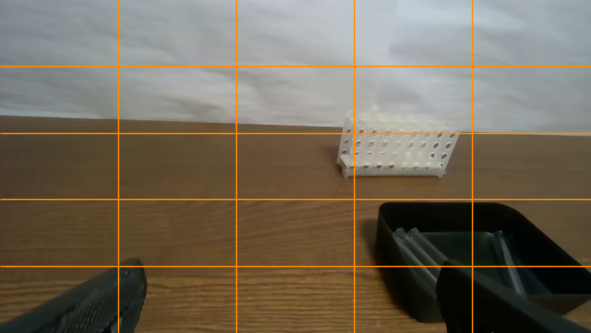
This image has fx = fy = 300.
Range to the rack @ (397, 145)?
roughly 0.473m

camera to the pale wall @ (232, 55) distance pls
roughly 0.558m

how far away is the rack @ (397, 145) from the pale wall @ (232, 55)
roughly 0.339m

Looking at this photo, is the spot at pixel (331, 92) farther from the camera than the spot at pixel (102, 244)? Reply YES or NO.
YES

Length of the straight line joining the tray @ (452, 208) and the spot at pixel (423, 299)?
roughly 0.150m

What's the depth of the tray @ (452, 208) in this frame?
roughly 0.367m

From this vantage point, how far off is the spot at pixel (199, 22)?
roughly 0.523m

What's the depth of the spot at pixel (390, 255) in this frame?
roughly 0.320m

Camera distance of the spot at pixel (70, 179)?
roughly 0.411m

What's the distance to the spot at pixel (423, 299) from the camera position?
roughly 0.262m

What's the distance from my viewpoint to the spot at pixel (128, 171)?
roughly 0.442m

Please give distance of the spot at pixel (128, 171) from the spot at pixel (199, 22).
roughly 0.284m

